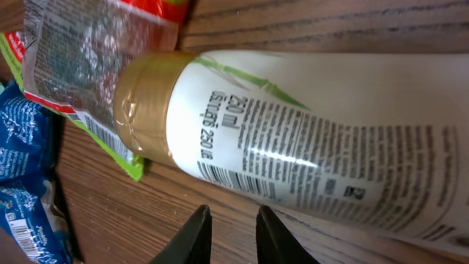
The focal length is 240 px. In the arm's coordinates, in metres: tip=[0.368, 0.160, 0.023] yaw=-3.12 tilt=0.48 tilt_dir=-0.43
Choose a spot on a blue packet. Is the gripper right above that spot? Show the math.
Blue packet: pixel (33, 222)
Going straight down, the gripper lands at: (259, 185)
Gap right in the picture ≈ -0.194 m
Gap up in the picture ≈ -0.067 m
Picture right, in the arm's axes = (cos(yaw), sin(yaw)) = (cos(-3.12), sin(-3.12)) = (-1.000, -0.022)
Picture up, in the arm's axes = (-sin(yaw), cos(yaw)) = (0.022, -1.000)
Move = gap right × picture right + gap up × picture up = -0.194 × (-1.000, -0.022) + (-0.067) × (0.022, -1.000) = (0.193, 0.071) m
Target = tip + move = (0.368, 0.160) + (0.193, 0.071) = (0.561, 0.231) m
Distance to move = √(0.193² + 0.071²) = 0.206 m
Lined up (within 0.02 m)? 0.206 ≥ 0.02, so no
